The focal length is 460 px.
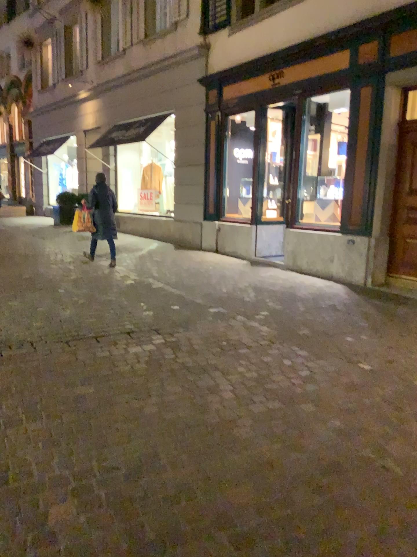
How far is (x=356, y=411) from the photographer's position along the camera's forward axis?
2.82 metres

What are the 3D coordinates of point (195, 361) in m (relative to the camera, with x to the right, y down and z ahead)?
(-0.09, 0.67, 3.48)

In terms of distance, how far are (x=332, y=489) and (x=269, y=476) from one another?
281 millimetres

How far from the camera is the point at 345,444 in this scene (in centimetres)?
244

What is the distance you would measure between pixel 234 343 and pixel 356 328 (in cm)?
136

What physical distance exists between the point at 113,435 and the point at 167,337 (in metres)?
1.61

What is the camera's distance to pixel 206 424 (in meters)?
2.56

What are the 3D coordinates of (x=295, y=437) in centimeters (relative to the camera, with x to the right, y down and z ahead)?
(47, 88, 247)

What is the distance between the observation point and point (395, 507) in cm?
196

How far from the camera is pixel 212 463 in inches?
86.6

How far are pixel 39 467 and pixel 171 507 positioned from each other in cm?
67

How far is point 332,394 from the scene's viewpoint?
3.04 metres

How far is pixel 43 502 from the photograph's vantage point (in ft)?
6.19

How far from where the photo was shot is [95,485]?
79.0 inches

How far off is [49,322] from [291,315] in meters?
2.44

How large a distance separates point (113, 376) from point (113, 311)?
5.27 feet

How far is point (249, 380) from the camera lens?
3186 mm

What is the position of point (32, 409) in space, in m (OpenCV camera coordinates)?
(-1.02, 0.80, 2.68)
